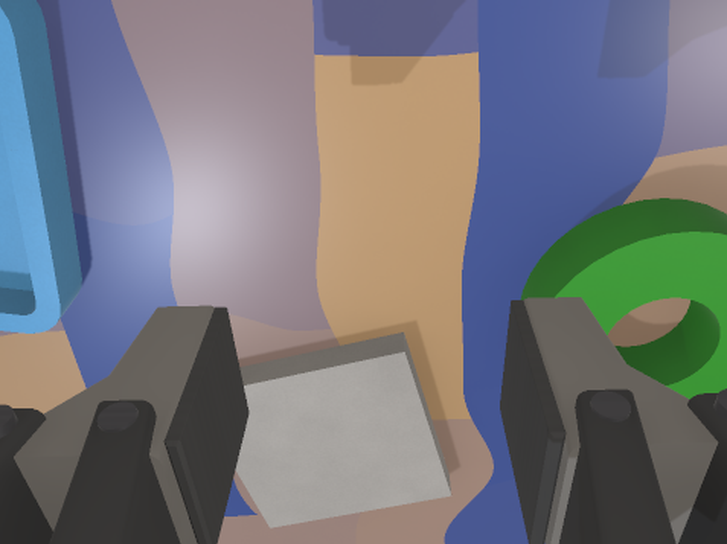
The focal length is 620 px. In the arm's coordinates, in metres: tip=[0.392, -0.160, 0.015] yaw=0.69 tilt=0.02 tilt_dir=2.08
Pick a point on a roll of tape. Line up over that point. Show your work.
Roll of tape: pixel (678, 264)
Where the gripper would land: (375, 181)
Offset right in the image: about 0.076 m
Offset up in the image: about -0.018 m
Image right, in the arm's axes = (cos(yaw), sin(yaw)) = (cos(0.69), sin(0.69)) = (0.771, 0.637)
Image up, in the arm's axes = (-sin(yaw), cos(yaw)) = (-0.637, 0.771)
Move = offset right * image right + offset up * image up = 0.076 * (0.771, 0.637) + (-0.018) * (-0.637, 0.771) = (0.070, 0.035) m
New position = tip + move = (0.392, -0.160) + (0.070, 0.035) = (0.462, -0.125) m
Distance to move = sqrt(0.070^2 + 0.035^2) = 0.078 m
Lined up to begin with (within 0.02 m)? 0.078 >= 0.02, so no
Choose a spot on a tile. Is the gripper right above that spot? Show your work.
Tile: pixel (339, 433)
Where the gripper would land: (375, 181)
Offset right in the image: about -0.015 m
Offset up in the image: about -0.085 m
Image right, in the arm's axes = (cos(yaw), sin(yaw)) = (cos(0.69), sin(0.69)) = (0.771, 0.637)
Image up, in the arm's axes = (-sin(yaw), cos(yaw)) = (-0.637, 0.771)
Move = offset right * image right + offset up * image up = -0.015 * (0.771, 0.637) + (-0.085) * (-0.637, 0.771) = (0.043, -0.075) m
New position = tip + move = (0.392, -0.160) + (0.043, -0.075) = (0.435, -0.235) m
Distance to move = sqrt(0.043^2 + (-0.075)^2) = 0.086 m
Lined up (within 0.02 m)? 0.086 >= 0.02, so no
